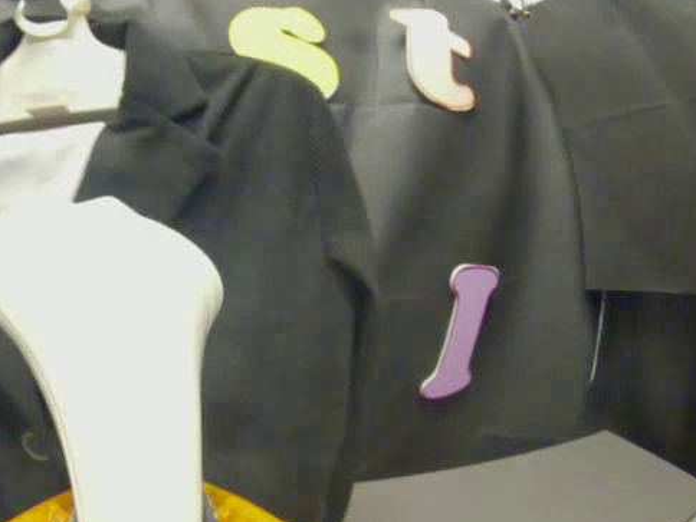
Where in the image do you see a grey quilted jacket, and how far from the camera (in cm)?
not in the image
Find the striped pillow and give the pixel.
striped pillow not found
